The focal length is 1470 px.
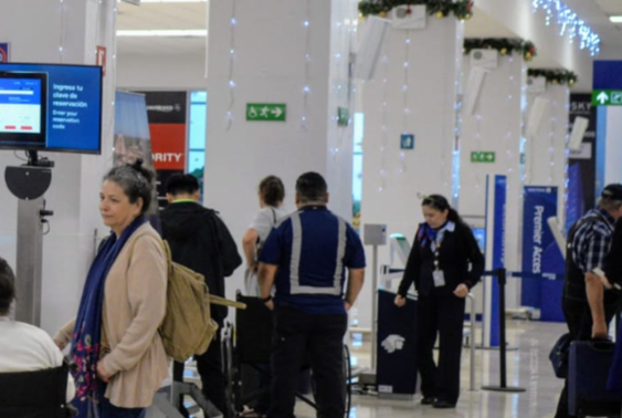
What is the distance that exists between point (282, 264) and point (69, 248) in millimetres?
1265

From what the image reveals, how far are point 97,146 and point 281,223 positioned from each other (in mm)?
1594

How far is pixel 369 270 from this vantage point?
51.6ft

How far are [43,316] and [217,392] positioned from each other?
1.24 meters

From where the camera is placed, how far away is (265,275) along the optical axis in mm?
8010

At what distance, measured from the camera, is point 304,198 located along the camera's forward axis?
8067 mm

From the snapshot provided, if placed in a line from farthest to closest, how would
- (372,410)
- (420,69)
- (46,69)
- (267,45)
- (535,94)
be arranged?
(535,94)
(420,69)
(267,45)
(372,410)
(46,69)

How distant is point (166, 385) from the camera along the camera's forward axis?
20.5 feet

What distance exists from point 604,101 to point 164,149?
12016 mm

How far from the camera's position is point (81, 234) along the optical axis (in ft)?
23.6

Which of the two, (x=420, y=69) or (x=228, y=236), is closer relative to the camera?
(x=228, y=236)

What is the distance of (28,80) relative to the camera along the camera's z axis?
21.2 ft

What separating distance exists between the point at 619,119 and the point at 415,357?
21.5 meters

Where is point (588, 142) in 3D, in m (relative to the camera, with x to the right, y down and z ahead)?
(5.55, -1.35, 30.07)

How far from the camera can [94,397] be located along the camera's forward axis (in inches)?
193

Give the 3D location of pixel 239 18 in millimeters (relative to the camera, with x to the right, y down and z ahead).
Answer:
(-556, -1479, 11352)

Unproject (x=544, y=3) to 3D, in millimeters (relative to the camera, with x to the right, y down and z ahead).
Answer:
(3258, -2880, 20911)

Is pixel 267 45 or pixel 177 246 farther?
pixel 267 45

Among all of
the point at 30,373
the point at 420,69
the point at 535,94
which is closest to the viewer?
the point at 30,373

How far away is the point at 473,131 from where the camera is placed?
18895 millimetres

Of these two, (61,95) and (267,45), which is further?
(267,45)

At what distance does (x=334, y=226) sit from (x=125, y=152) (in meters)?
1.56

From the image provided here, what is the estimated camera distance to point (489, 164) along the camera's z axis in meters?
19.2
